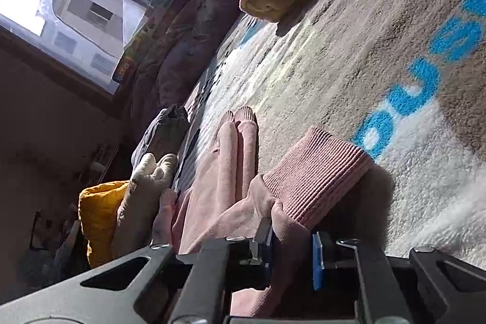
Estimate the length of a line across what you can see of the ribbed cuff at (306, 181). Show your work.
Physical size ≈ 3.7 cm
Edges: (283, 207), (345, 141)
Apparent size = √((345 - 283)² + (207 - 141)²) = 91 px
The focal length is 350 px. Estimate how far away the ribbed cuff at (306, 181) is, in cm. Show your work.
Distance from the camera = focal length · physical size / apparent size = 350 · 3.7 / 91 = 14.2 cm
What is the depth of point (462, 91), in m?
0.121
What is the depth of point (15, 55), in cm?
165.5
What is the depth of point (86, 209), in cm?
60.6
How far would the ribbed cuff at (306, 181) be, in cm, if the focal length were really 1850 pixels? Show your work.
Distance from the camera = focal length · physical size / apparent size = 1850 · 3.7 / 91 = 75.2 cm
